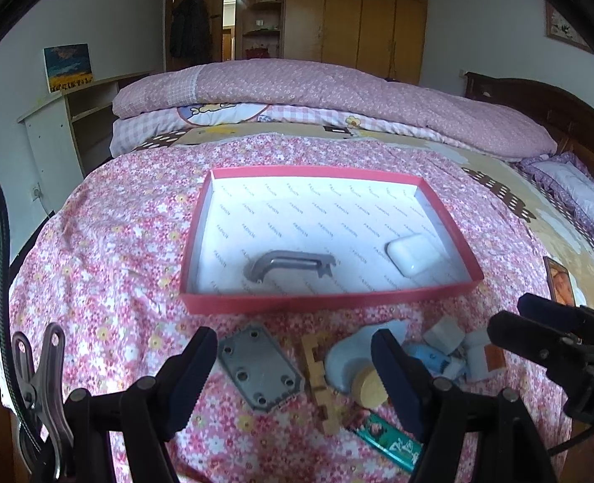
**Question:** Estimate the camera's range to point column 183, row 282. I need it in millimeters. Use a full sentence.
**Answer:** The depth of point column 183, row 282 is 180 millimeters.

**Question:** Point column 283, row 47 vs point column 509, row 242: is the first one farther from the camera? Yes or no?
**Answer:** Yes

**Question:** i need the depth for point column 483, row 368
I need it in millimeters. Use a full sentence.
**Answer:** Along the camera's viewing axis, point column 483, row 368 is 146 millimeters out.

**Question:** Checking: how far is point column 295, row 307 from my camera right now (millimeters)? Use a full sentence.
**Answer:** Measured from the camera, point column 295, row 307 is 194 millimeters away.

**Question:** Has point column 338, row 408 got more than 81 millimeters of space between it and the camera? Yes or no?
**Answer:** Yes

**Question:** Camera-to-point column 164, row 414 range (millimeters)? Use a full sentence.
**Answer:** From the lens, point column 164, row 414 is about 57 millimeters away.

**Question:** Tell me the distance between point column 338, row 408 and point column 295, row 307. I need it in millimeters. Use a full sentence.
**Answer:** The 3D distance between point column 338, row 408 and point column 295, row 307 comes to 84 millimeters.

